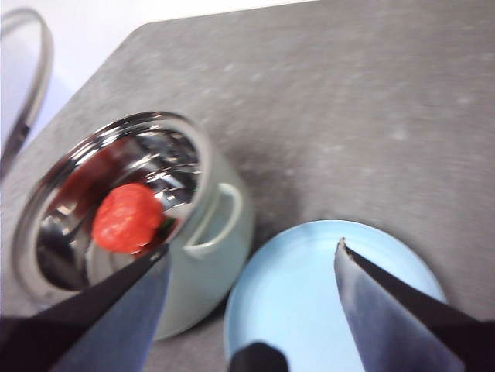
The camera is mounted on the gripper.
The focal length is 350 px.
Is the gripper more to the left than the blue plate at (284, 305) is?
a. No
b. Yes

b

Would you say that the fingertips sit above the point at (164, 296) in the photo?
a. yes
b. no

a

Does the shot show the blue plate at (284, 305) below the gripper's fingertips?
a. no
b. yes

b

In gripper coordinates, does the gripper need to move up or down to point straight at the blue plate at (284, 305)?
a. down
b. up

a

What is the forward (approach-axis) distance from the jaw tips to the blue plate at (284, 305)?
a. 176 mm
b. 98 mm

a

